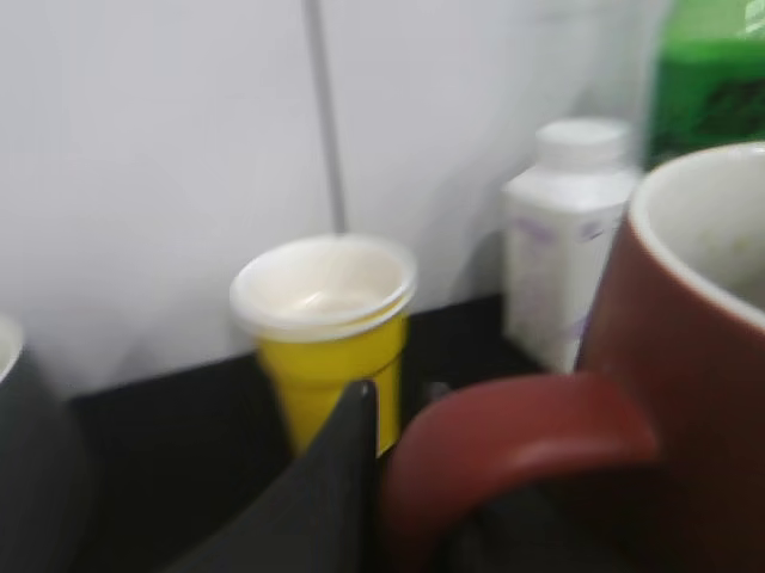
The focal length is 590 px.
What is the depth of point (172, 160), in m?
0.278
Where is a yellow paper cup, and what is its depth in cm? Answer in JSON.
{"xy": [323, 301], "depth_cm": 26.2}
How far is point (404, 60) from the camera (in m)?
0.295
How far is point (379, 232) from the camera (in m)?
0.329
